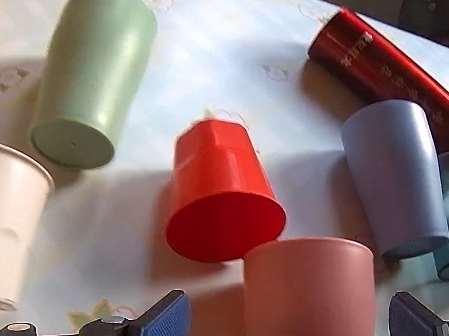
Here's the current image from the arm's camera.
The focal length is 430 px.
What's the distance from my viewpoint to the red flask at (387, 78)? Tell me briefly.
364 millimetres from the camera.
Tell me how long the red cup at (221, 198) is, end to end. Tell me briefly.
Around 79 millimetres long.
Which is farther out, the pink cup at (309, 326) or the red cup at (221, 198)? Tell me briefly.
The red cup is farther.
